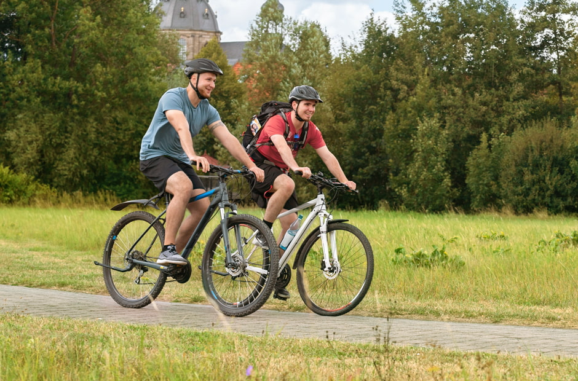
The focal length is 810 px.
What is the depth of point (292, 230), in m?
7.336
